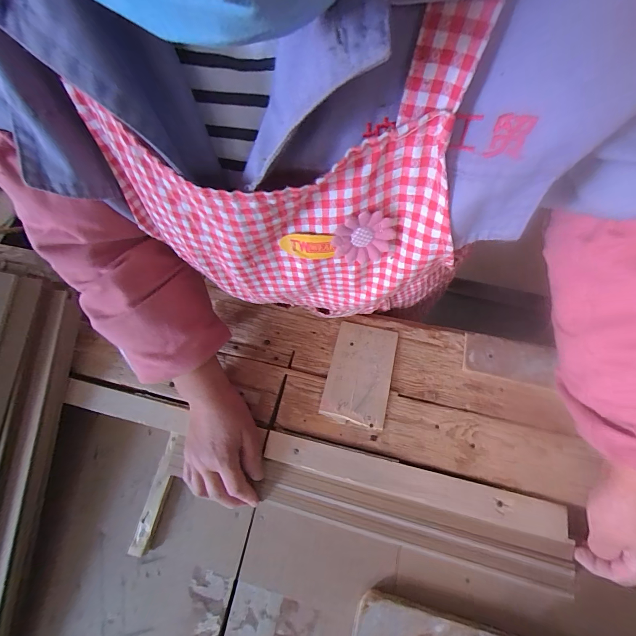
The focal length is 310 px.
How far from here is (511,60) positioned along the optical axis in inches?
5.13

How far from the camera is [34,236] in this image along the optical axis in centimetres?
26.6

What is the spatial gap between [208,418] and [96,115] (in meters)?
0.286

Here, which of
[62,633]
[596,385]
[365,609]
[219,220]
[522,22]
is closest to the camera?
[522,22]

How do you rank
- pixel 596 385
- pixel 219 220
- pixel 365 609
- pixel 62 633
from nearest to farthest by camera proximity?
pixel 219 220, pixel 596 385, pixel 365 609, pixel 62 633

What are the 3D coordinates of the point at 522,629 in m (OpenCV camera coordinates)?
(0.216, 0.329, 0.327)

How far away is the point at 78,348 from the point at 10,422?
0.107 m

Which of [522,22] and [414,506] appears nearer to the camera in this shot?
[522,22]

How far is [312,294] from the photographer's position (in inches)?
11.17

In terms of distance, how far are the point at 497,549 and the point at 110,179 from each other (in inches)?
20.04

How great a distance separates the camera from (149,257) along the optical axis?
0.304 metres

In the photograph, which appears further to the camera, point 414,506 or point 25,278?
point 25,278

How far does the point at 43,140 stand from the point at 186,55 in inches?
4.30

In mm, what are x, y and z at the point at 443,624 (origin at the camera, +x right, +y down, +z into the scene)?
(134, 327, 332)

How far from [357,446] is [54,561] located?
39.8 cm

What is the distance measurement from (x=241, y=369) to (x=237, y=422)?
0.083 metres

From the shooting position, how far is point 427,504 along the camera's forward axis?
0.356 m

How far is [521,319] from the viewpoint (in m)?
0.976

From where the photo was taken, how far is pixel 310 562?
0.369 m

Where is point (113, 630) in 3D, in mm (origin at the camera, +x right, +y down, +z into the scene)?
(-240, 367, 364)

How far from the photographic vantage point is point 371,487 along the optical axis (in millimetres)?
358

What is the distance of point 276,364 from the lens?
41.9 centimetres

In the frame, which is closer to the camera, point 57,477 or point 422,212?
point 422,212
